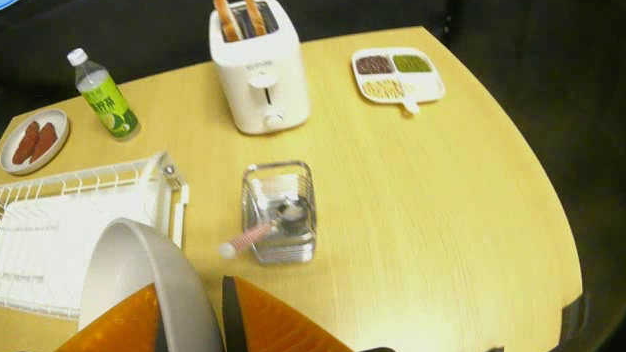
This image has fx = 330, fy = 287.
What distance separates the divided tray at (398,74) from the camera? Somewhere near 57.2 centimetres.
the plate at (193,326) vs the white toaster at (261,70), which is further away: I'd go with the white toaster.
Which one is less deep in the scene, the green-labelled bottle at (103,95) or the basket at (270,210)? The closer one is the basket.
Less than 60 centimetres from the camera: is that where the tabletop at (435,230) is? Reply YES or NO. YES
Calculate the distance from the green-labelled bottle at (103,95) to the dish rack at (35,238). It comes to 29.8 centimetres.
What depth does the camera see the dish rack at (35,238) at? Maybe 37.1 centimetres.
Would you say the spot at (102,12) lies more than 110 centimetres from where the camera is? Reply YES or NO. NO
